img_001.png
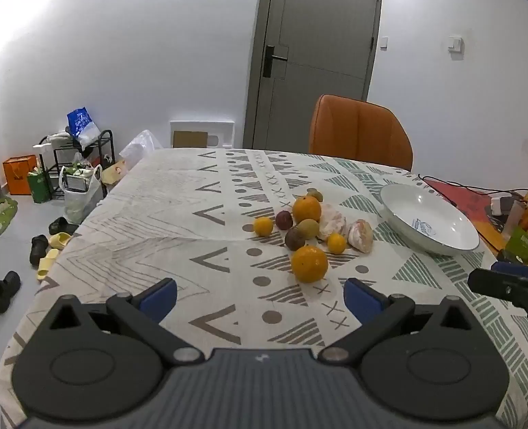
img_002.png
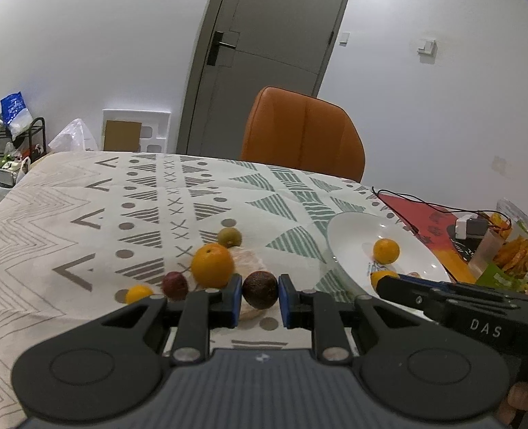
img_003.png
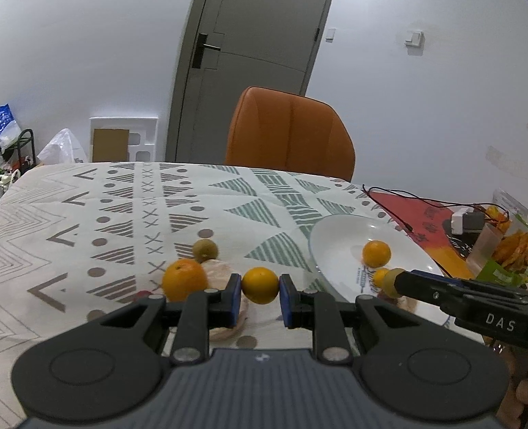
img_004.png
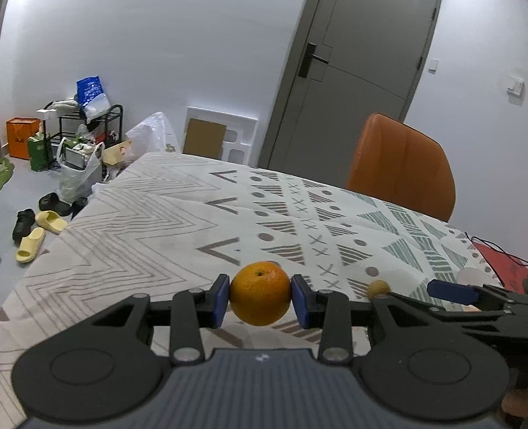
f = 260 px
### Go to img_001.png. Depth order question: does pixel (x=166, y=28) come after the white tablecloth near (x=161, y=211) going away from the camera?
Yes.

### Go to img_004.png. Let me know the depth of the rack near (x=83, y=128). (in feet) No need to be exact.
4 feet.

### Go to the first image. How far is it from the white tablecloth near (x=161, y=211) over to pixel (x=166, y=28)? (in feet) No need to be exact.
5 feet.

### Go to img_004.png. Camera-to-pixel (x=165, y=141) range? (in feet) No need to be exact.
4 feet.

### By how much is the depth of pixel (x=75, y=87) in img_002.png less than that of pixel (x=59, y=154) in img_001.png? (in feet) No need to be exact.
1 foot.

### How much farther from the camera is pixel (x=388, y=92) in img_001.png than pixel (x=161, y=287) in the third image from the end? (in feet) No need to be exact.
4 feet.

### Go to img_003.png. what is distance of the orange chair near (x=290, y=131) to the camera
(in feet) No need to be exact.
3 feet.

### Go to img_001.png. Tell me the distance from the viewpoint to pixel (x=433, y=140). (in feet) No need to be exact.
4 feet.

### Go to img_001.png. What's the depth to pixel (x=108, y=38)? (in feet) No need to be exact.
4 feet.

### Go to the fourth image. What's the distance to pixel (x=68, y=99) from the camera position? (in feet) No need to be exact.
4 feet.

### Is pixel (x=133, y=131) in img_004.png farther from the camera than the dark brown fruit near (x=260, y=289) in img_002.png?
Yes.

